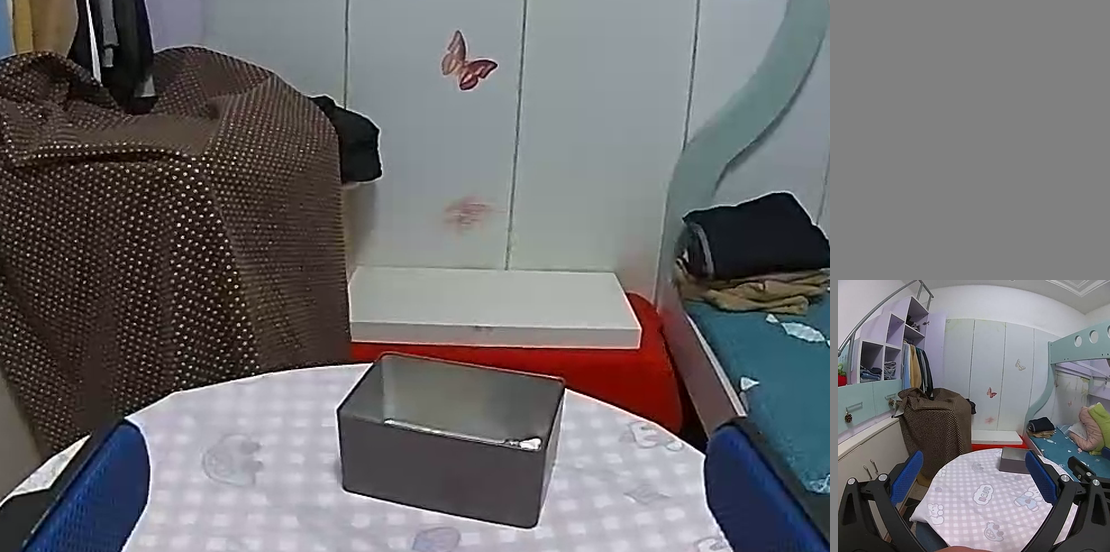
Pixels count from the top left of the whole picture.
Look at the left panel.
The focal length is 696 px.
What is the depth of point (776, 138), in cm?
150.5
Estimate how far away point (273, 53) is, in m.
1.550
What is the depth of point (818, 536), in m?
0.072
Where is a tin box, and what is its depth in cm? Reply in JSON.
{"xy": [451, 438], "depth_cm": 43.1}
